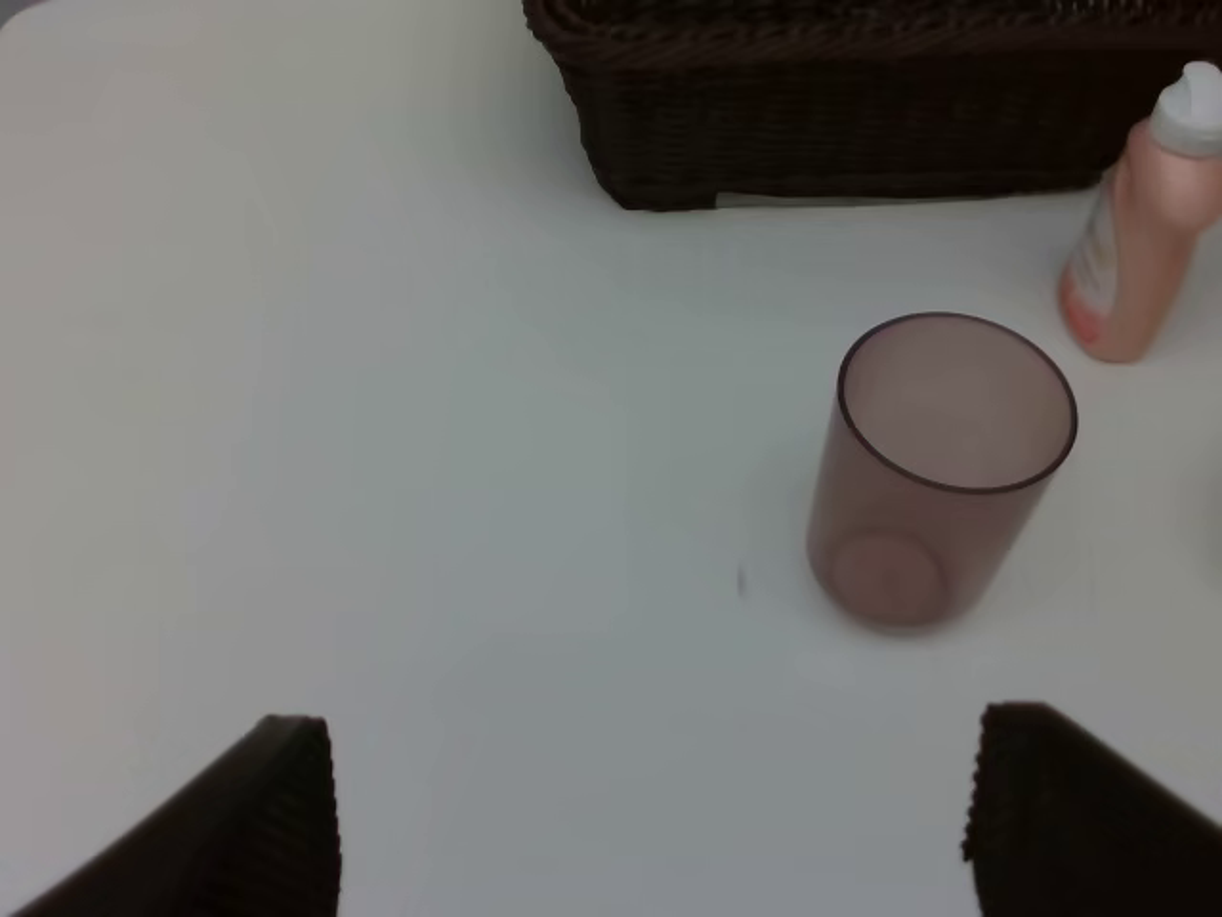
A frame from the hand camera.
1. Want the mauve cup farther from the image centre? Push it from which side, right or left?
left
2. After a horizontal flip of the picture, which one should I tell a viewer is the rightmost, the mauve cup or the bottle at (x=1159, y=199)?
the mauve cup
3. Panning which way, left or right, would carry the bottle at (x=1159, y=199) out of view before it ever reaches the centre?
left
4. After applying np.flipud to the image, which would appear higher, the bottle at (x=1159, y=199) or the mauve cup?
the mauve cup
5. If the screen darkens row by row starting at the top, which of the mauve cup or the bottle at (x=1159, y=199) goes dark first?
the bottle
